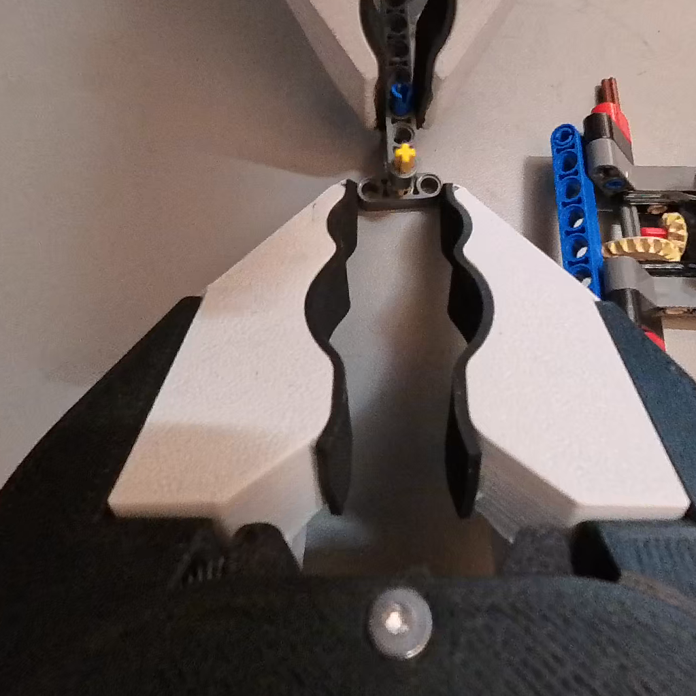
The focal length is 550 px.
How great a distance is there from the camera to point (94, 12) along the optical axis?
15.8 cm

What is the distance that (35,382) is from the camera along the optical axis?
15.1 centimetres

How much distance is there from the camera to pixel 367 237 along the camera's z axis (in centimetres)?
14.9

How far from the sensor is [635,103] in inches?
5.76

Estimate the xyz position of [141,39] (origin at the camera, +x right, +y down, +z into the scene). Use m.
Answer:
(-0.062, -0.095, 0.157)

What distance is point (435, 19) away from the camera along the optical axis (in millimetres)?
103

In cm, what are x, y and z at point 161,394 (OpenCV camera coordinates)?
(-2.5, 0.5, 8.2)

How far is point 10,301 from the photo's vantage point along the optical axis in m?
0.15

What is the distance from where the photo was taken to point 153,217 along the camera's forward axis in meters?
0.15

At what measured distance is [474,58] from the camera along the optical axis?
0.11 metres

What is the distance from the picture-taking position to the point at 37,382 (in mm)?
151

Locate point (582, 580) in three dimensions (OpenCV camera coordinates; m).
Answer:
(0.023, 0.021, 0.056)
